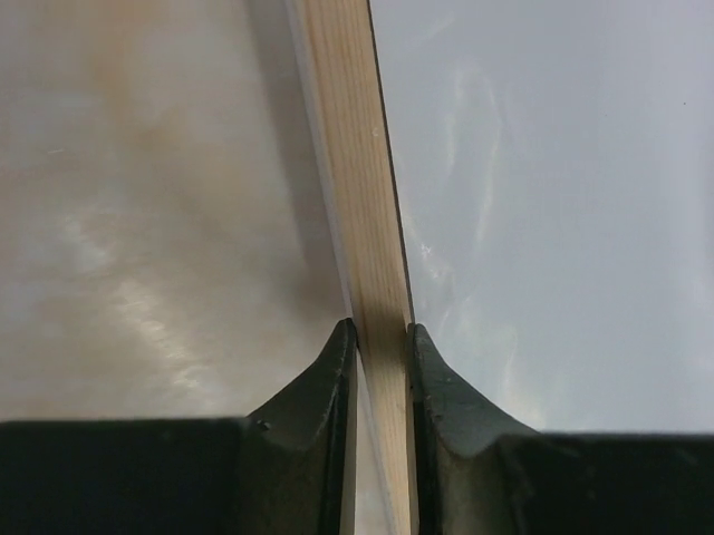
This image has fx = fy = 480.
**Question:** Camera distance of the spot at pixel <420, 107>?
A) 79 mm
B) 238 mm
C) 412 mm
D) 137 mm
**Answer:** D

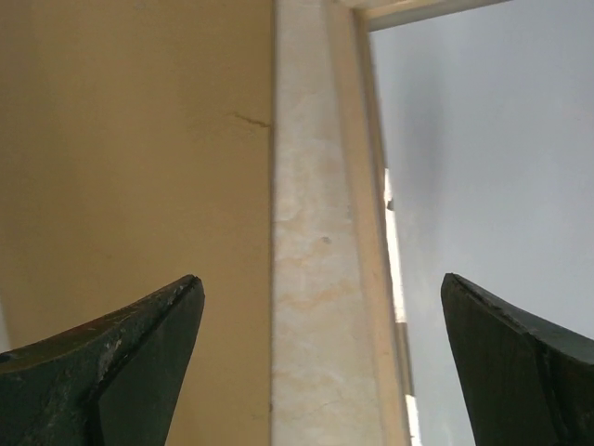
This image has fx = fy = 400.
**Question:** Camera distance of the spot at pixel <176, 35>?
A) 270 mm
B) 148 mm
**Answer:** A

